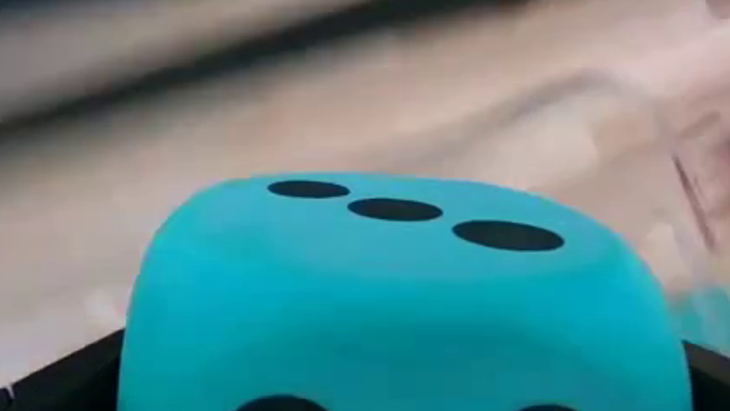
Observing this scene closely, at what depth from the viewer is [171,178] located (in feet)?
0.736

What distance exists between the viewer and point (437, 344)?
0.070 meters

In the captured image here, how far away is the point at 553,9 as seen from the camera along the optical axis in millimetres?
305

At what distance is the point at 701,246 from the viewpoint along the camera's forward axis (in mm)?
309

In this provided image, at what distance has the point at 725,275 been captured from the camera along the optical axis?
31.1 centimetres

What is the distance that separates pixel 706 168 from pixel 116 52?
30.8 centimetres

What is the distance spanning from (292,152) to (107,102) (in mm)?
76

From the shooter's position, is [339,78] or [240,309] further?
[339,78]

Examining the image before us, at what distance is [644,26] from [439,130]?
5.77 inches

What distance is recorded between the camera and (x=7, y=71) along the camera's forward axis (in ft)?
0.674

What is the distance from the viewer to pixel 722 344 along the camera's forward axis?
29.4 centimetres

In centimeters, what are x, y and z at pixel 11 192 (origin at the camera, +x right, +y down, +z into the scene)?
(-13.3, -0.5, 20.3)

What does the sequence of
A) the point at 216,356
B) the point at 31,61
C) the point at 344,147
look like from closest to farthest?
the point at 216,356
the point at 31,61
the point at 344,147

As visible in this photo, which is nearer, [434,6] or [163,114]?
[163,114]

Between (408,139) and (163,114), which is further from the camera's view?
(408,139)

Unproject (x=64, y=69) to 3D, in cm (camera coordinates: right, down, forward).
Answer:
(-11.5, -5.2, 21.2)

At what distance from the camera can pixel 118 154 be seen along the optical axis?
0.219m

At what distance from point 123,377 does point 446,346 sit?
4.4cm

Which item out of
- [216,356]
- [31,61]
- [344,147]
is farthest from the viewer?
[344,147]

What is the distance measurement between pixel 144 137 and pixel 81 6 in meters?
0.058

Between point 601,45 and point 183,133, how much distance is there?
0.224 meters

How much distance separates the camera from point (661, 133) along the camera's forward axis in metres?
0.315

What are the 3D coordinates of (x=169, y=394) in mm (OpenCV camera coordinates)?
(-25, 24, 69)
